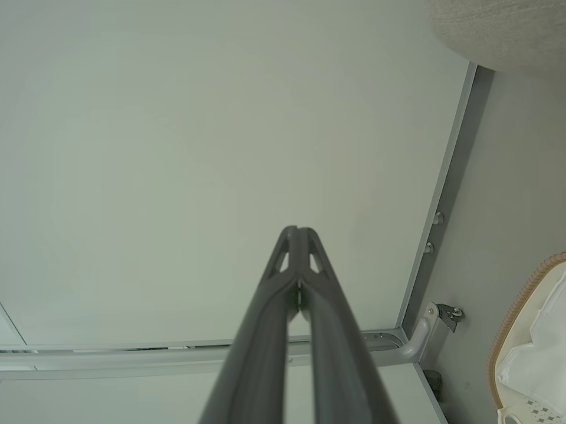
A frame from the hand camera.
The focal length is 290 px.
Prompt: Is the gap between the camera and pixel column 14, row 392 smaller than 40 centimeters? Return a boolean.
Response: False

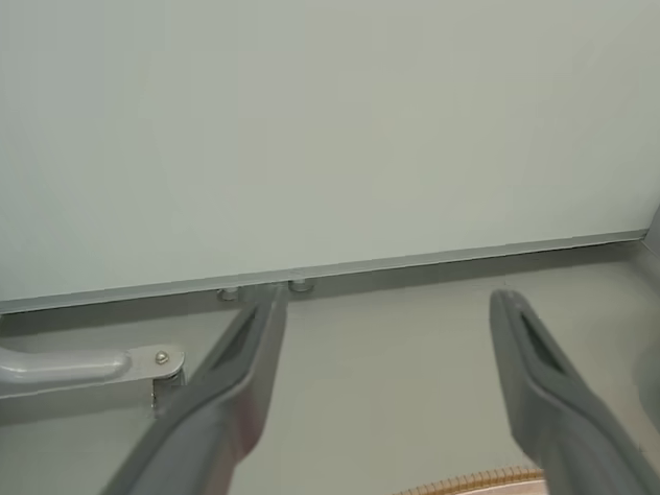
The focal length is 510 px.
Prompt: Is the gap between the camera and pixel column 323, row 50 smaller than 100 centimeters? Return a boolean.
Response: True

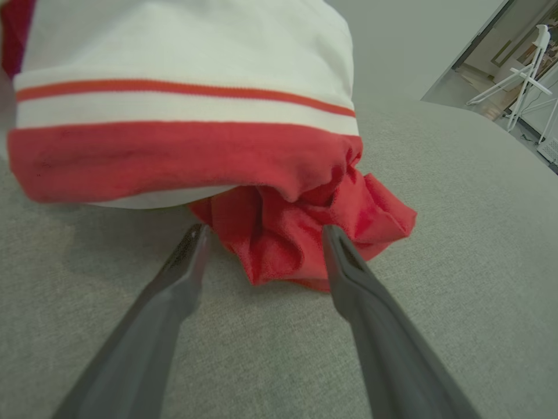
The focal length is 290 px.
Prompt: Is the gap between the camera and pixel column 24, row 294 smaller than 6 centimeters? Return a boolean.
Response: False

